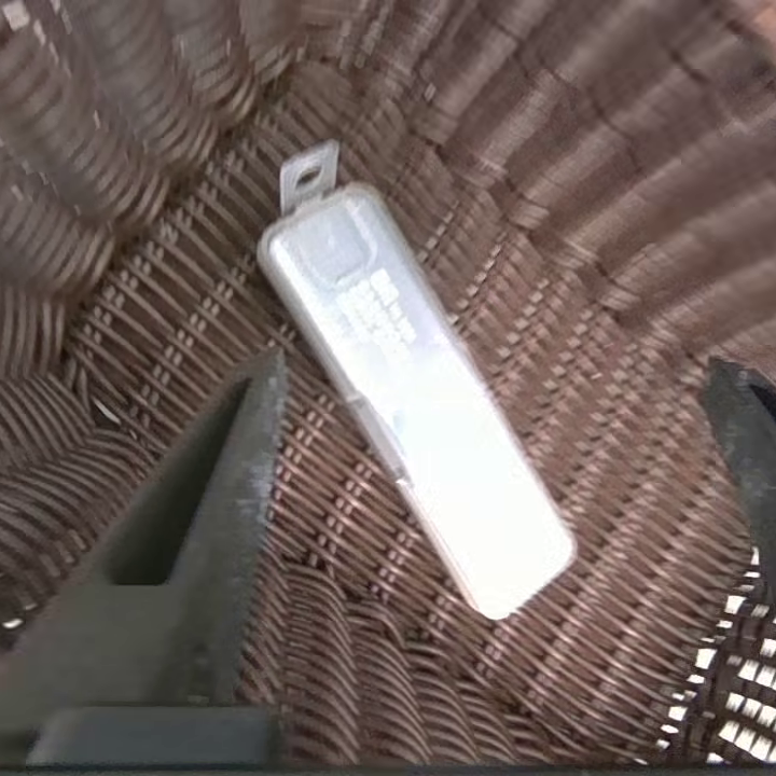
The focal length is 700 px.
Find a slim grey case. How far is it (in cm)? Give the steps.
Position in the image: (413, 398)
Endpoints: (283, 166), (532, 596)
Apparent size = √((532 - 283)² + (596 - 166)²) = 497 px
Actual size ≈ 13.8 cm
Distance = focal length × actual size / apparent size = 700 × 13.8 / 497 = 19.4 cm
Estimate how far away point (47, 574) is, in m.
0.120
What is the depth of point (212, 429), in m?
0.106
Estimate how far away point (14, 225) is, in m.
0.145
